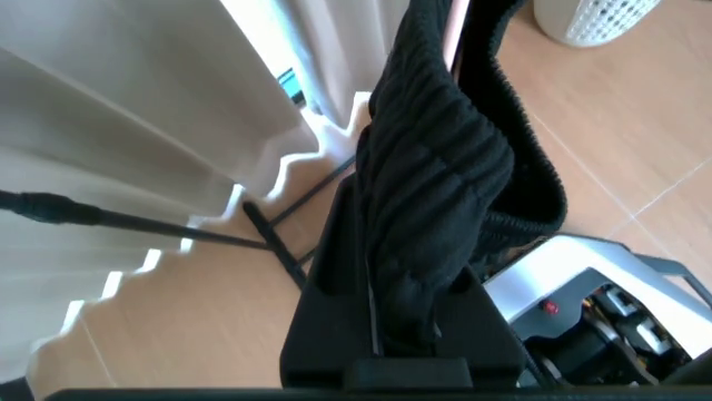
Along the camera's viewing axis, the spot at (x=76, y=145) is 71 cm out.
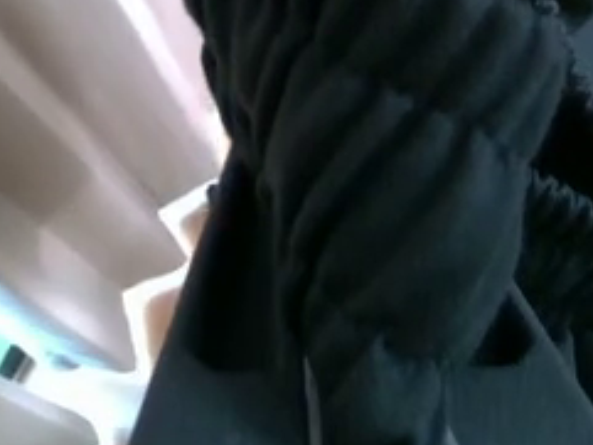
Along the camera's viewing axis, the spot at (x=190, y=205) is 140 cm out.
